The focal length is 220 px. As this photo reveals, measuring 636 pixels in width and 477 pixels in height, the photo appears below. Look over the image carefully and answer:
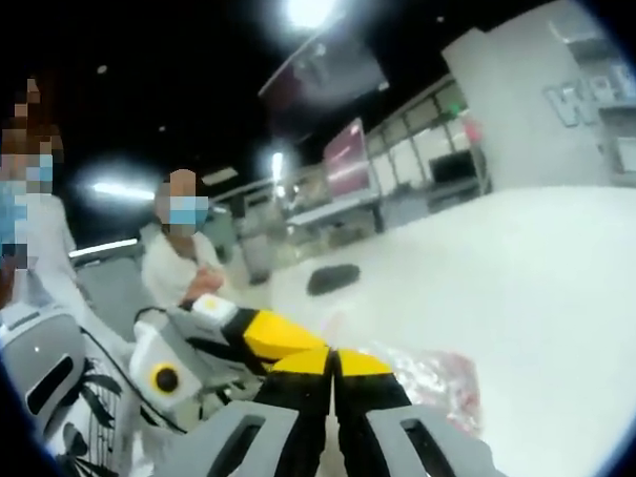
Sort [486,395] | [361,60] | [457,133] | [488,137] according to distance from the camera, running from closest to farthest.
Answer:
[486,395] < [361,60] < [488,137] < [457,133]

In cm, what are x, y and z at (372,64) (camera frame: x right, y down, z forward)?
(14.8, -49.9, 47.9)

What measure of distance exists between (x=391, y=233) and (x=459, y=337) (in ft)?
1.811

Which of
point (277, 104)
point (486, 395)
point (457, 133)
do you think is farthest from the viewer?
point (457, 133)

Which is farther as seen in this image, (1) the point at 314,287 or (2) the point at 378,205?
(2) the point at 378,205

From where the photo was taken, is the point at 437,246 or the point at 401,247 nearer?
the point at 437,246

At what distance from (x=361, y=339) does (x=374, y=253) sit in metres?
0.328

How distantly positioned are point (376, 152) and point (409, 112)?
4.903 ft

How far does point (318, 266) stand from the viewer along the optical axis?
1.885ft

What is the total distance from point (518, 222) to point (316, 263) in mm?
552

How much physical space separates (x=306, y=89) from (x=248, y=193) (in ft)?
14.947

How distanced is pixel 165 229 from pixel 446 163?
4040 mm

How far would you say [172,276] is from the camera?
555 mm

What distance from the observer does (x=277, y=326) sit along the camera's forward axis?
10.9cm

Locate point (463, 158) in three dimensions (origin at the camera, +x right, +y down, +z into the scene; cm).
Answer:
(232.1, -133.3, 288.7)

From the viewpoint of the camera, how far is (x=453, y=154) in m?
3.115

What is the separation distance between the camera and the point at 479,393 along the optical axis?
0.095 meters

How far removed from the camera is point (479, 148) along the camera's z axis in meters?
1.979

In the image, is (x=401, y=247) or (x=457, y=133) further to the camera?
(x=457, y=133)

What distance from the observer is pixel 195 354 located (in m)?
0.128

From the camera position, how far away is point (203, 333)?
0.110 m

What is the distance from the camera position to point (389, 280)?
35.1 cm

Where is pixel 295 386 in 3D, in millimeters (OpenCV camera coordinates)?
(-9, 54, 69)
